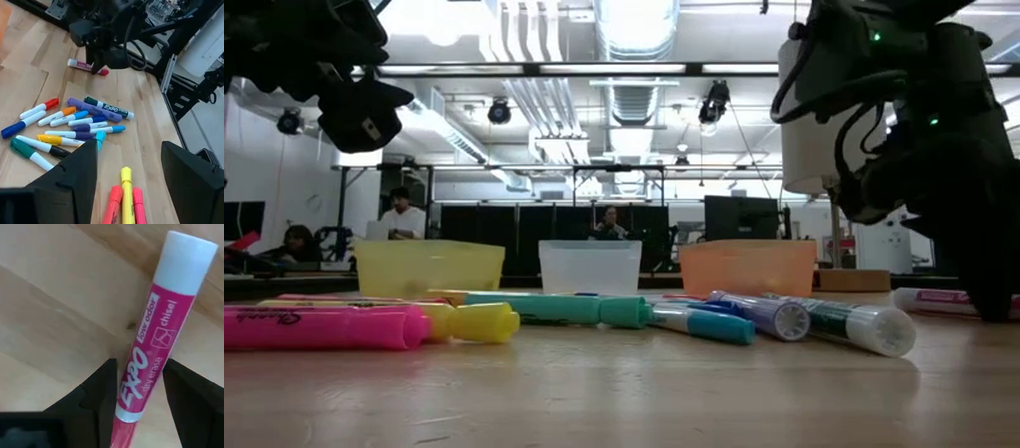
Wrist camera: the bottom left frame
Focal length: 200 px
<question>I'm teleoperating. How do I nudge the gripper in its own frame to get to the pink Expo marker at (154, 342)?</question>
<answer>Approximately 0.2 cm to the right, 2.4 cm up and 2.0 cm back.</answer>
